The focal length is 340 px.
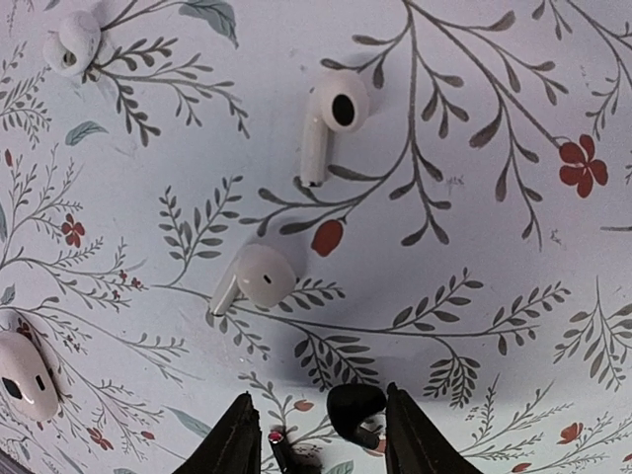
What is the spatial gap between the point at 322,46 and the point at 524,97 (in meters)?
0.058

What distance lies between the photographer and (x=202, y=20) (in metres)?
0.086

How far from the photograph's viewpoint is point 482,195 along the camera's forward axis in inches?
3.30

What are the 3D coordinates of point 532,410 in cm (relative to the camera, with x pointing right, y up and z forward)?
(7.8, -6.3, 9.3)

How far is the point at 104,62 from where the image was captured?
0.094 meters

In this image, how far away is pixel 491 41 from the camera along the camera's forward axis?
2.93 inches

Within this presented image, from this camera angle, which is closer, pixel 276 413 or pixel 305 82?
pixel 305 82

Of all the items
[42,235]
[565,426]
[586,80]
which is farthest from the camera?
[42,235]

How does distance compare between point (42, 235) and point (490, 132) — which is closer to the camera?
point (490, 132)

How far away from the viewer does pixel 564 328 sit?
8.6 centimetres

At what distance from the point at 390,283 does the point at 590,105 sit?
8.2cm

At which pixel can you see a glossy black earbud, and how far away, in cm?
[355,409], 9.8 cm

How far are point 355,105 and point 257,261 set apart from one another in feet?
0.148

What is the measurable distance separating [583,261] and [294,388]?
0.103 metres

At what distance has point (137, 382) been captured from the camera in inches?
4.71

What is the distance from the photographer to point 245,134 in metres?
0.091

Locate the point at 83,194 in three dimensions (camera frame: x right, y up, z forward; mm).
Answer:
(-89, 16, 106)

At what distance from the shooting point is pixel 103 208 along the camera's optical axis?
10.5 cm
